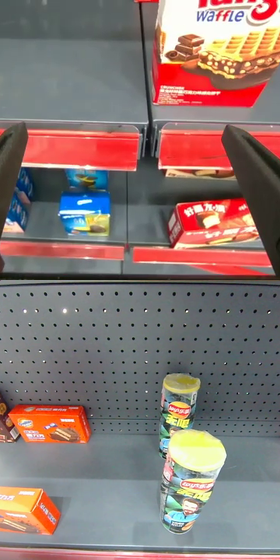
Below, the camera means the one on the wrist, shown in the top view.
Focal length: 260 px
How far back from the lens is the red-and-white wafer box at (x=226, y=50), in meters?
The red-and-white wafer box at (x=226, y=50) sits about 0.202 m away.
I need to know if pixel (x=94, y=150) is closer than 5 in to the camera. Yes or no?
no
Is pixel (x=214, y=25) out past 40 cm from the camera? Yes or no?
no
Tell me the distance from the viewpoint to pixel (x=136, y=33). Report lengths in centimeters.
Close to 32.2 cm.
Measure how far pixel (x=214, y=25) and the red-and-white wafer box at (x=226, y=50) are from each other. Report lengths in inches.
About 1.0 in, straight-line.
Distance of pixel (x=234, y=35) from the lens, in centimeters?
I'd estimate 19.2 cm.
